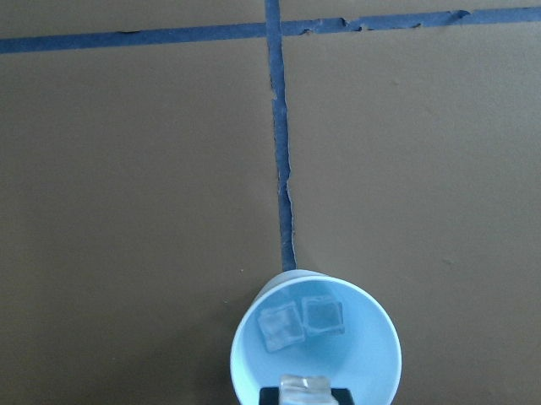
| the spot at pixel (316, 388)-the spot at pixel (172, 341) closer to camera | the spot at pixel (316, 388) |
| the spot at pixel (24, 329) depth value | 0.25 m |
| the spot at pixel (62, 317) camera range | 0.25 m |
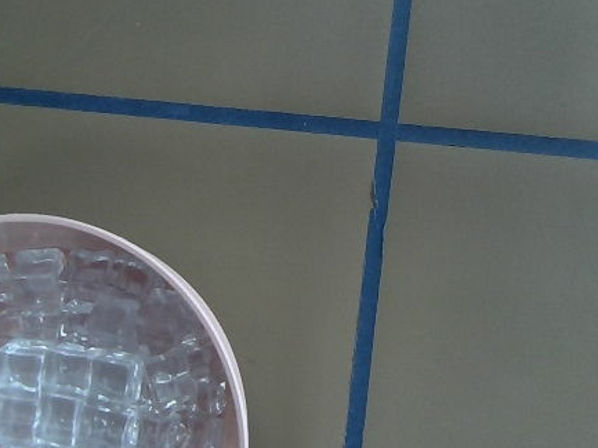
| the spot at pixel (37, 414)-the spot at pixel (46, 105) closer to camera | the spot at pixel (37, 414) |
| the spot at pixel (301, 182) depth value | 0.37 m |
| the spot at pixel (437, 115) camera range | 0.36 m |
